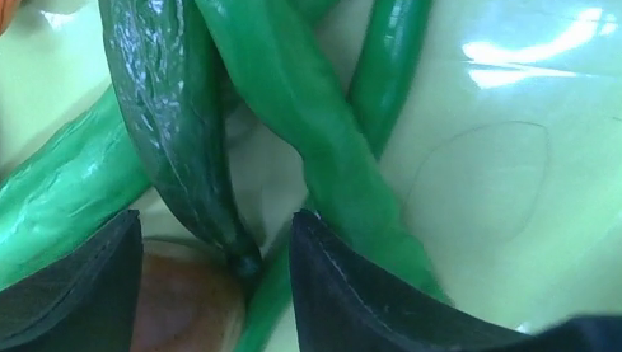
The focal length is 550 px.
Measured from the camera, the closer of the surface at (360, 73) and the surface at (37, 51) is the surface at (360, 73).
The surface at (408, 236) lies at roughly 14.5 centimetres from the camera.
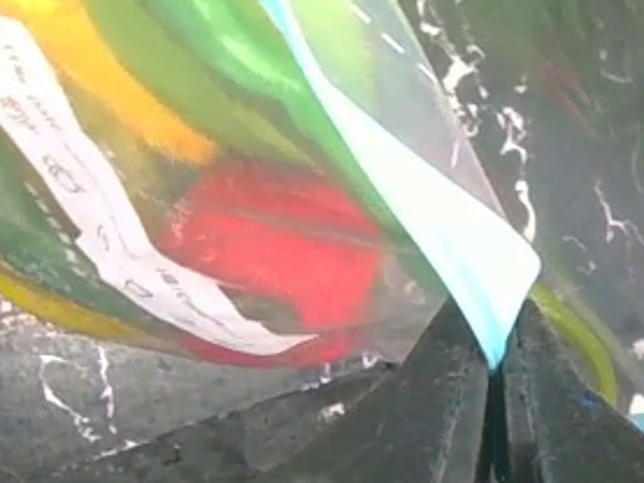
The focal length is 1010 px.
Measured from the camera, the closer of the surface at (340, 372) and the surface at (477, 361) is the surface at (477, 361).
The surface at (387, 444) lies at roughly 8.9 centimetres from the camera.
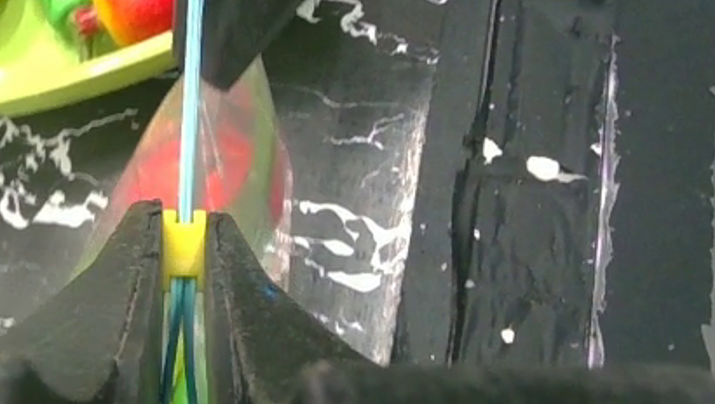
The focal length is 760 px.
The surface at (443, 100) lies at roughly 43.3 centimetres from the camera.
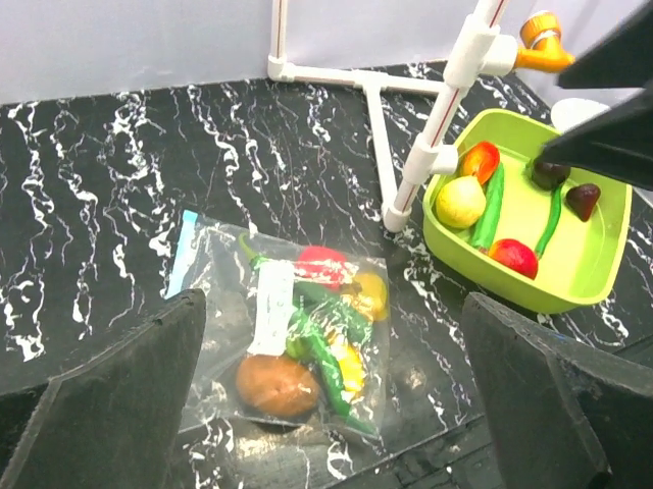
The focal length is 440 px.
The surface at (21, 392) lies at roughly 6.6 centimetres from the camera.
